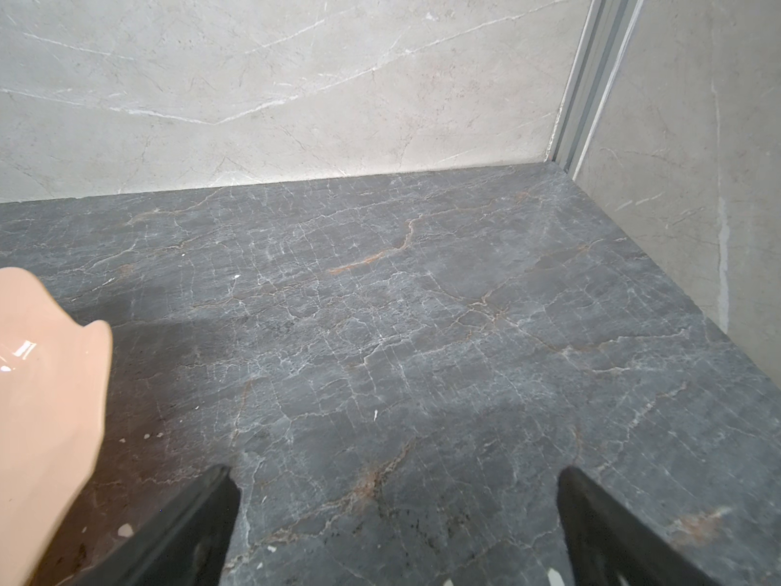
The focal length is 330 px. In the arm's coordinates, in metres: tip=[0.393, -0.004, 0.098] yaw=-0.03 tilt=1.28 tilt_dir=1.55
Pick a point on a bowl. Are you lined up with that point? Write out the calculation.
Bowl: pixel (23, 385)
Spot straight below the gripper: (401, 551)
Error right in the image ≈ -0.218 m
Error up in the image ≈ 0.069 m
Image right, in the arm's axes = (cos(yaw), sin(yaw)) = (cos(-0.03), sin(-0.03)) = (1.000, -0.030)
Image up, in the arm's axes = (-sin(yaw), cos(yaw)) = (0.030, 1.000)
Move = error right × image right + error up × image up = -0.218 × (1.000, -0.030) + 0.069 × (0.030, 1.000) = (-0.216, 0.076) m
Goal = tip + move = (0.393, -0.004) + (-0.216, 0.076) = (0.177, 0.072) m
Distance to move = √((-0.216)² + 0.076²) = 0.229 m
Lined up (within 0.02 m)? 0.229 ≥ 0.02, so no
